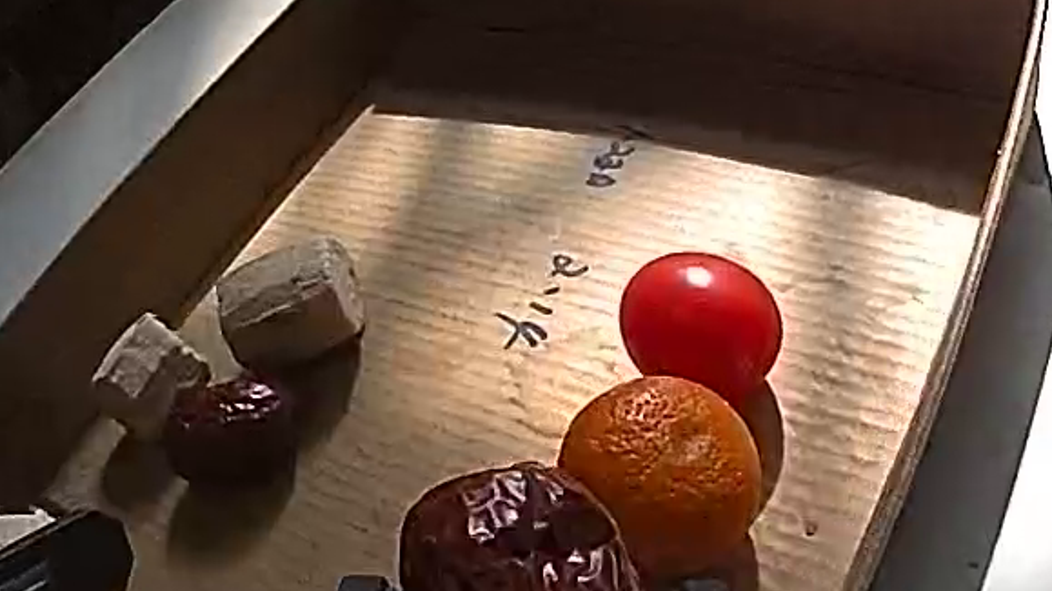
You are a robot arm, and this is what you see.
Prompt: If the beige chunk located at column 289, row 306 and the orange located at column 664, row 455 swapped places, on which side of the orange located at column 664, row 455 would the beige chunk then be in the image, right or left?
Response: right

Prompt: Which half of the photo would you search to find the beige chunk, right or left?
Response: left

